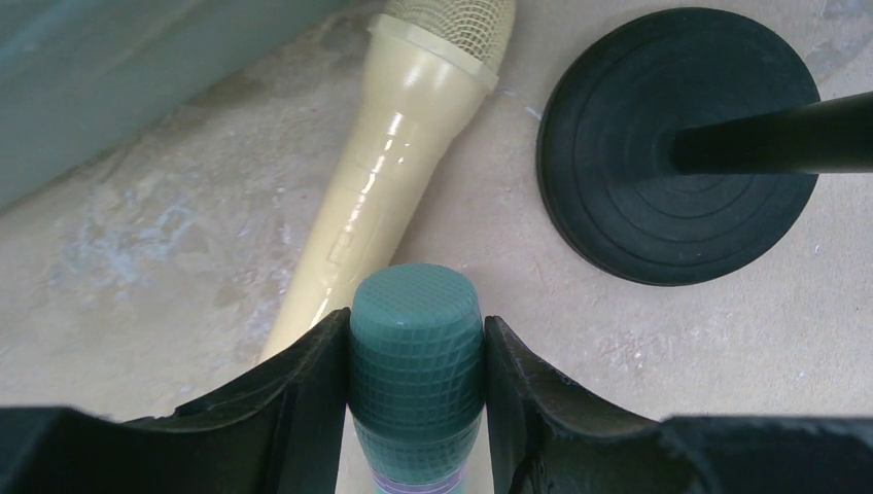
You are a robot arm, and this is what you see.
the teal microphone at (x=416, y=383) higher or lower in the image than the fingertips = lower
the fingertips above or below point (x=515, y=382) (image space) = above
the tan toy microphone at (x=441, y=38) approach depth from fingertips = 0.061 m
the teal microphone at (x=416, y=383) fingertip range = 0.031 m
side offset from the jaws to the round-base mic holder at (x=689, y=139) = right: 0.095 m
